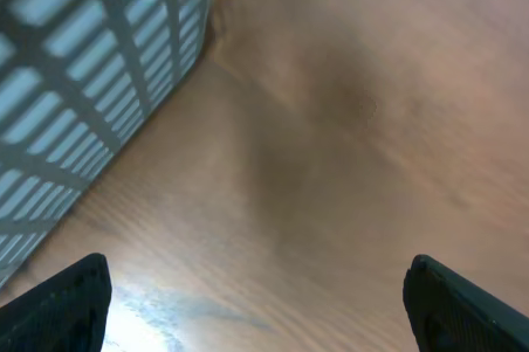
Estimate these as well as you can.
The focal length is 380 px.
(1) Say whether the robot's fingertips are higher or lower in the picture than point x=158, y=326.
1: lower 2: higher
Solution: 2
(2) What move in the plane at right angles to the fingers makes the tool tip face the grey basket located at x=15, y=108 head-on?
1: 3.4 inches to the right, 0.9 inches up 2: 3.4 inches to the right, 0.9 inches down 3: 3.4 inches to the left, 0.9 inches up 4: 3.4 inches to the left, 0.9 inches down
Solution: 3
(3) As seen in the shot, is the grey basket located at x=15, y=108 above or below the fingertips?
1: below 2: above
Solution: 2
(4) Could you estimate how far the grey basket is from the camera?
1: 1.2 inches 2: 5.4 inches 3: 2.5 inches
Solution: 2
